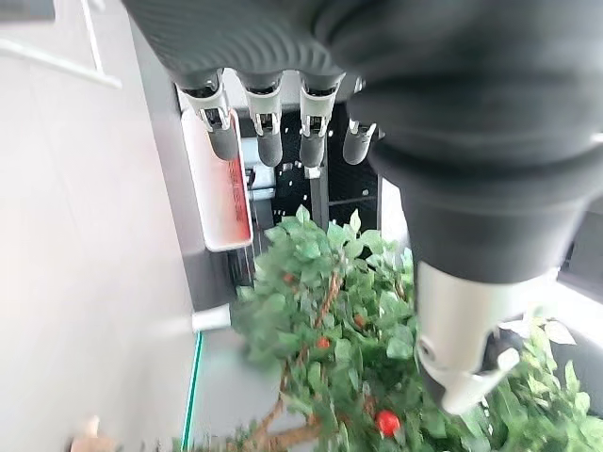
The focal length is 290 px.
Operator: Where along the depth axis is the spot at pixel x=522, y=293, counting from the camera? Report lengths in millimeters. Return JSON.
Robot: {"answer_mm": 70}
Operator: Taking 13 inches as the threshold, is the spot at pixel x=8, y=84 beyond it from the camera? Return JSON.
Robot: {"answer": true}
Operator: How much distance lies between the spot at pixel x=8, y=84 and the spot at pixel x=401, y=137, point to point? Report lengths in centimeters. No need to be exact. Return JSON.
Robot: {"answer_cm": 70}
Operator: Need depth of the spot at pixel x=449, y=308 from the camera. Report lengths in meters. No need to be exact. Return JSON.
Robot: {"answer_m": 0.08}
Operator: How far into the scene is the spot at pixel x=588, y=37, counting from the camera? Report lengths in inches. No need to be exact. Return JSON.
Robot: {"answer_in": 2}
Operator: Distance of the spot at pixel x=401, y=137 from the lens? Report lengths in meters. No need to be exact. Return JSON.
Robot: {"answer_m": 0.07}
